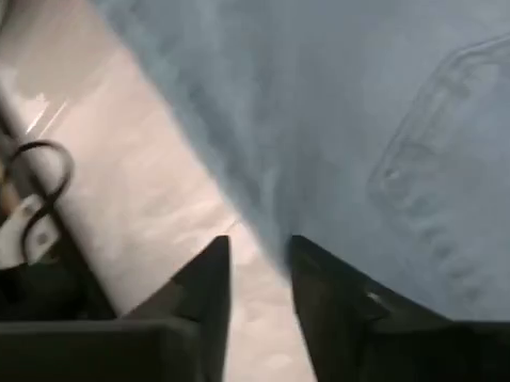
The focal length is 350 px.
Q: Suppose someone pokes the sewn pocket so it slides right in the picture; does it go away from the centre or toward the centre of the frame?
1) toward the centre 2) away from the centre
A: 2
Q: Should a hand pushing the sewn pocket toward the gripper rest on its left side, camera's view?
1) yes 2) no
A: 2
